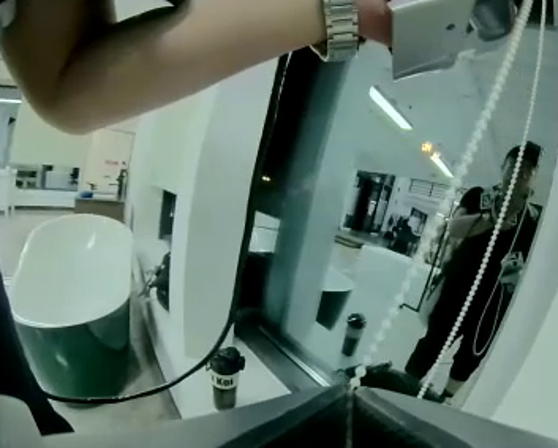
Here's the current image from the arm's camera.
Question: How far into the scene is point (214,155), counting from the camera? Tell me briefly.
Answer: I'd estimate 715 millimeters.

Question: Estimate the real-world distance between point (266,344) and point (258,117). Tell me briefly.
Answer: Straight line: 795 millimeters.

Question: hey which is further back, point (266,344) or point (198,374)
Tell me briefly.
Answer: Point (266,344) sits farther back.

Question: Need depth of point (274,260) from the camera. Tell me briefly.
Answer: Approximately 1113 millimeters.

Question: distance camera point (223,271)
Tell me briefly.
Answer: Depth: 800 millimeters.

